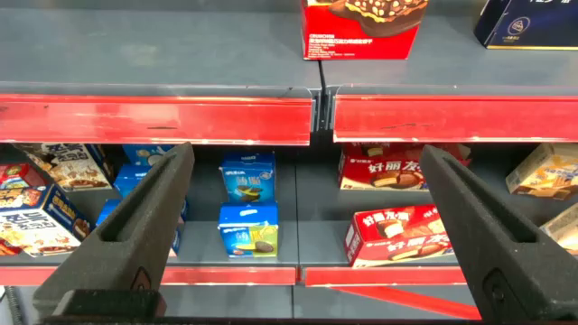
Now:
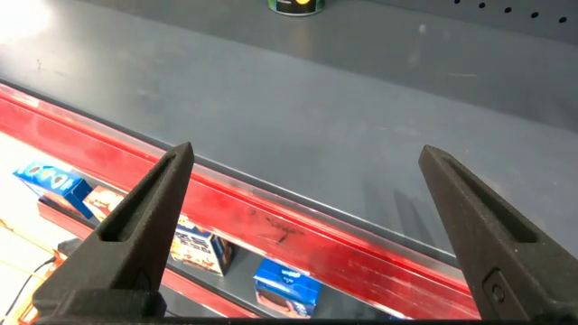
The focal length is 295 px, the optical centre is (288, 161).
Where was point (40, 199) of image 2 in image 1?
out of view
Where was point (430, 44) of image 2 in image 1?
out of view
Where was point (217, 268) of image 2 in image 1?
[76, 242]
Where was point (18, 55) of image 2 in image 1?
out of view
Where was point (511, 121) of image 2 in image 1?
[176, 15]
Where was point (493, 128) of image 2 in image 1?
[161, 22]
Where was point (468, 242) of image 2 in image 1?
on the gripper
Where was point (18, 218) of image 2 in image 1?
out of view
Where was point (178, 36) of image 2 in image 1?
out of view
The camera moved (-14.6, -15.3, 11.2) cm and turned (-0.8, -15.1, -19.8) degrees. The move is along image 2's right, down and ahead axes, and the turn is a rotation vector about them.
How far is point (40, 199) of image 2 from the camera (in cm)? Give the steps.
Same point in image 1: out of view, so can't triangulate
Depth by eye ~ 56.9 cm
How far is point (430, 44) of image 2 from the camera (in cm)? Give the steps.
Same point in image 1: out of view, so can't triangulate
Depth by eye ~ 28.2 cm
